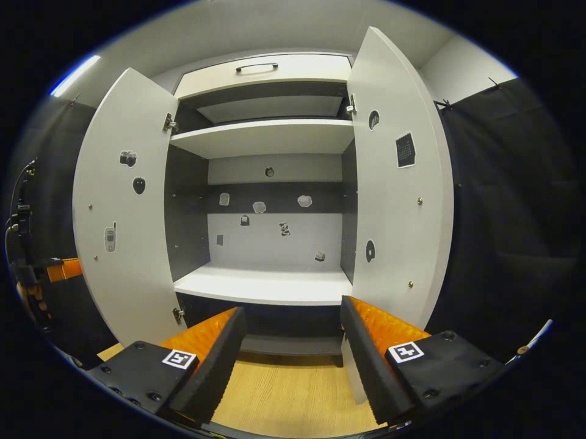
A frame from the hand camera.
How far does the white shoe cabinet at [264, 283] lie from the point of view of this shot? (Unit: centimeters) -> The depth is 51.6 centimeters.
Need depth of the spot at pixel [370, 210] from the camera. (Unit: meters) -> I'd say 0.322 meters.
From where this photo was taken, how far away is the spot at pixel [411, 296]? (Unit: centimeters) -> The depth is 16.3 centimeters.
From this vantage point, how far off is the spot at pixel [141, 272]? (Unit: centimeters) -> 32.3 centimeters, roughly.
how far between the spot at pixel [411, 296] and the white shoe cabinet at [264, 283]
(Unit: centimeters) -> approx 42.4 centimeters
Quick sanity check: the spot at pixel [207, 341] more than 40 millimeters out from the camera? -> yes
